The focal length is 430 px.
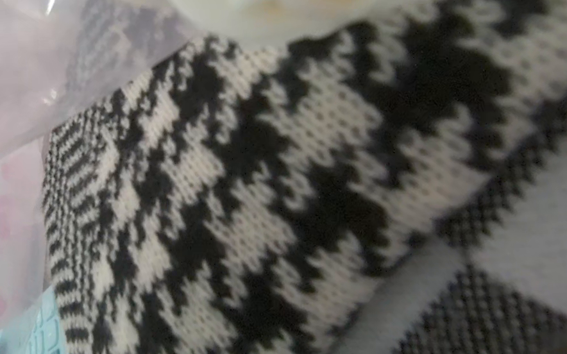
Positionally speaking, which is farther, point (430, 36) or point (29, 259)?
point (29, 259)

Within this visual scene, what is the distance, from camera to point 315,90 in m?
0.084

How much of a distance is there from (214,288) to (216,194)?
2.0 cm

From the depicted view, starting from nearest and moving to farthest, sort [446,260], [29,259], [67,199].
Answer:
[446,260] < [67,199] < [29,259]

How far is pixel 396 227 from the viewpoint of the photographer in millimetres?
86

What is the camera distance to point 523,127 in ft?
0.249

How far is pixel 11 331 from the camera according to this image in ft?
1.172

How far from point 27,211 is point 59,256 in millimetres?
390

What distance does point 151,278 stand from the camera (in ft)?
0.361

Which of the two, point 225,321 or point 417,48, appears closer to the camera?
point 417,48

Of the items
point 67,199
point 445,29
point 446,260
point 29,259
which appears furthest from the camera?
point 29,259

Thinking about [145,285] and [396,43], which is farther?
[145,285]

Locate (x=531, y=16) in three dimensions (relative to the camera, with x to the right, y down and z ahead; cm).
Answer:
(3.2, -2.1, 7.0)

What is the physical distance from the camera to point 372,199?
0.276 ft

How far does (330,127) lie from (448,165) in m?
0.019

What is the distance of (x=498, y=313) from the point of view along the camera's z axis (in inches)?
3.69

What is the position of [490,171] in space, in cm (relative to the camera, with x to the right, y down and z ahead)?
(3.1, -0.1, 8.1)

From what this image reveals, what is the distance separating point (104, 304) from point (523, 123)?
0.381ft

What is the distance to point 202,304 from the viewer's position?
10.2 centimetres

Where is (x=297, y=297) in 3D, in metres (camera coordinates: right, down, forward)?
(0.002, 0.023, 0.095)

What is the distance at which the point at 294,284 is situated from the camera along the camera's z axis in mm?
94

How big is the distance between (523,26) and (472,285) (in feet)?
0.147
